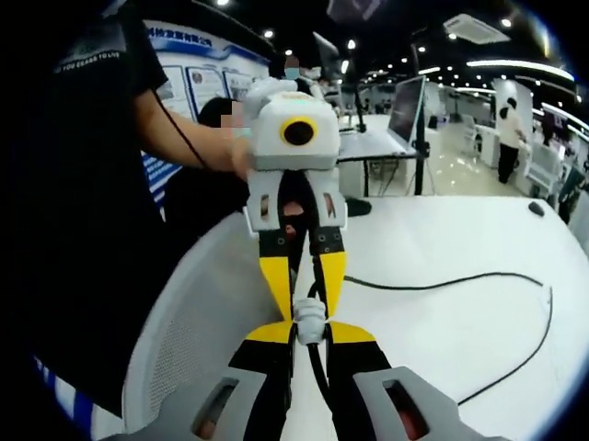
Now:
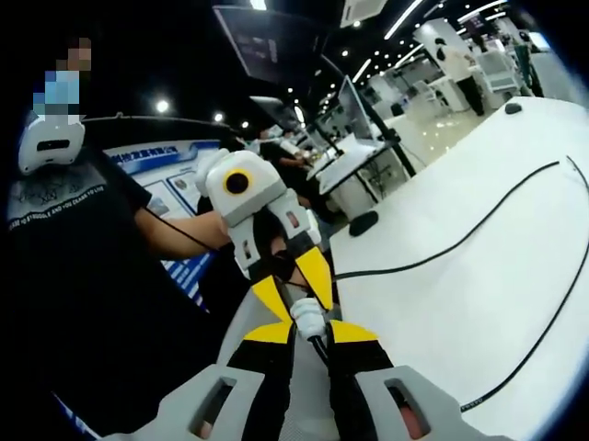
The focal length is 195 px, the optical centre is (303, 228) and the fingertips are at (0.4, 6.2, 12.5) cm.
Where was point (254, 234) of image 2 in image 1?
[278, 194]
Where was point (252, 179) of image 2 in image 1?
[315, 138]
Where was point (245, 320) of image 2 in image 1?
[204, 255]
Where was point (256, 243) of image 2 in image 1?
[277, 207]
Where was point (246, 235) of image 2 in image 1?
[269, 189]
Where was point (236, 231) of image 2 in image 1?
[259, 177]
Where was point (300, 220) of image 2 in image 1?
[337, 210]
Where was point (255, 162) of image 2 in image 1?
[331, 123]
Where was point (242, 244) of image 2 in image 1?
[260, 197]
